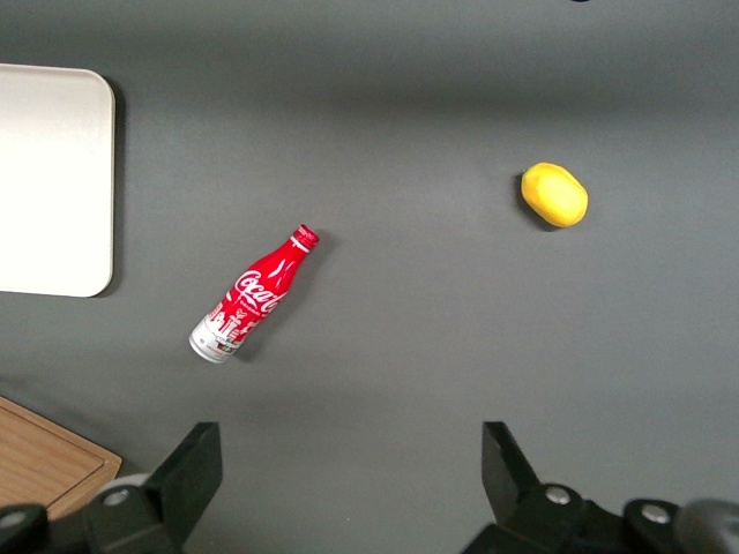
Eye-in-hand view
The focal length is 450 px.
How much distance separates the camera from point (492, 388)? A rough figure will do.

56 cm.

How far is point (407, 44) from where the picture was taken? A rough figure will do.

52 cm.

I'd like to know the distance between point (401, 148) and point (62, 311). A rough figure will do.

47 cm.

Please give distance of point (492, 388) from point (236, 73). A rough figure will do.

49 cm.

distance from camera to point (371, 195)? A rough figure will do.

53 cm.

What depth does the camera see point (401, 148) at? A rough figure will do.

53 cm.

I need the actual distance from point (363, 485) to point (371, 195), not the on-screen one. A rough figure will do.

37 cm.

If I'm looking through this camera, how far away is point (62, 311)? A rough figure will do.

56 cm.

